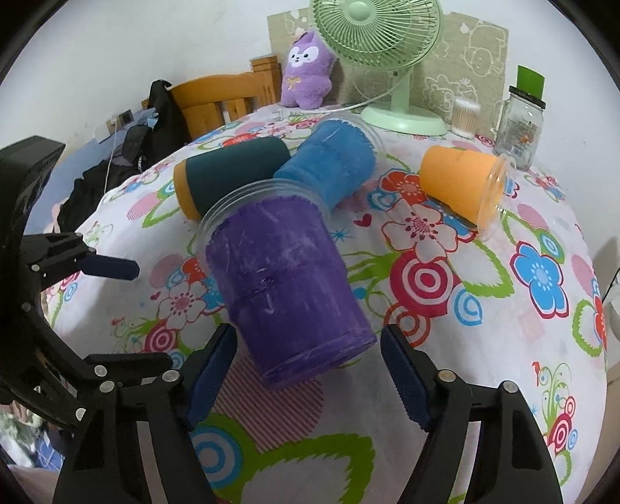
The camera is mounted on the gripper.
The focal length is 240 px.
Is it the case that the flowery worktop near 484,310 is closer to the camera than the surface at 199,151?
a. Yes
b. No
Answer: a
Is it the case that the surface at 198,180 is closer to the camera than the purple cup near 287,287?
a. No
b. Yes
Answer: a
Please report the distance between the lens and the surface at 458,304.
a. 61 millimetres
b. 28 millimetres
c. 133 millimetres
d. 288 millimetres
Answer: c
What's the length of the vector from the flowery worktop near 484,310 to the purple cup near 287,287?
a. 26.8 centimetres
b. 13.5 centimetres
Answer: b
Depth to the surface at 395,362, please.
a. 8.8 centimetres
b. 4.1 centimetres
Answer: a
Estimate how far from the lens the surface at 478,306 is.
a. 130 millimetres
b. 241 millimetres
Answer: a
